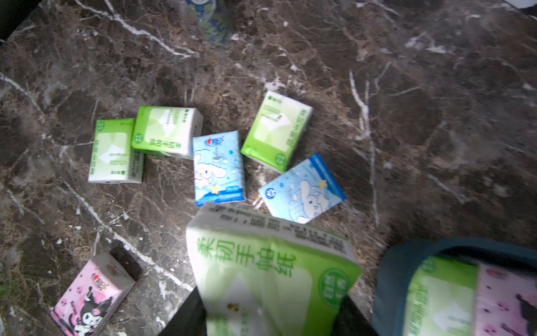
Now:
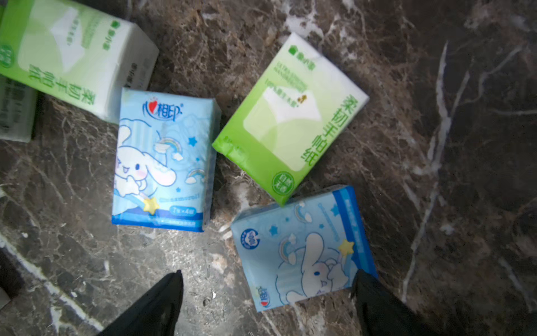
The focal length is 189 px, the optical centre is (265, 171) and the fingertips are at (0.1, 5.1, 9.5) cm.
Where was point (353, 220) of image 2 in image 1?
[322, 168]
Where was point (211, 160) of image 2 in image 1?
[241, 161]
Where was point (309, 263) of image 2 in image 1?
[305, 197]
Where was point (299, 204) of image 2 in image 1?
[292, 169]
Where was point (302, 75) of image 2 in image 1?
[276, 106]
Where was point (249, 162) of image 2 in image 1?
[261, 154]
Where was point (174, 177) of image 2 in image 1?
[225, 172]
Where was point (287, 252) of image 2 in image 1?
[291, 194]
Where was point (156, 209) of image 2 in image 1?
[219, 191]
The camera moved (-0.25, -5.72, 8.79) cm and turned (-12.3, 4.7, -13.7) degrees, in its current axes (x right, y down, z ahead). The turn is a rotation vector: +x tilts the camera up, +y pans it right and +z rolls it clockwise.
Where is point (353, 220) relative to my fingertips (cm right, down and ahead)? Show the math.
Same point in image 1: (322, 168)
Lens distortion: small
Without the rotation = (322, 168) rotated by (12.3, -4.7, 13.7) degrees = (310, 139)
Disparity in y = 139 - 220 = -81 px
Pixels from centre = 139 - 171 = -32 px
Depth = (focal length * move down - pixels from centre * move ahead) / disparity = (189 * (-5.72) - (-32) * 8.79) / (-81) = (-1081.08 - (-281.28)) / (-81) = -799.8 / (-81) = 9.9 cm
Right of the camera: about 4.6 cm
Down from the camera: about 2.4 cm
Offset = (right, down, depth) - fingertips = (4.6, 2.4, 9.9) - (0.1, 5.1, 9.5) = (4.5, -2.7, 0.4) cm
If I closed now, would that point be between the fingertips? no
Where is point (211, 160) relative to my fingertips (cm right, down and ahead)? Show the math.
Same point in image 1: (241, 161)
Lens distortion: small
Without the rotation = (241, 161) rotated by (12.3, -4.7, 13.7) degrees = (232, 111)
Disparity in y = 111 - 160 = -49 px
Pixels from centre = 111 - 171 = -60 px
Depth = (focal length * move down - pixels from centre * move ahead) / disparity = (189 * (-5.72) - (-60) * 8.79) / (-49) = (-1081.08 - (-527.4)) / (-49) = -553.68 / (-49) = 11.3 cm
Right of the camera = (x - centre x) * depth / focal length = (211 - 265) * 11.3 / 189 = -3.2 cm
Down from the camera = (y - centre y) * depth / focal length = (160 - 171) * 11.3 / 189 = -0.7 cm
Offset = (right, down, depth) - fingertips = (-3.2, -0.7, 11.3) - (0.1, 5.1, 9.5) = (-3.3, -5.8, 1.8) cm
If I closed now, would that point be between the fingertips? no
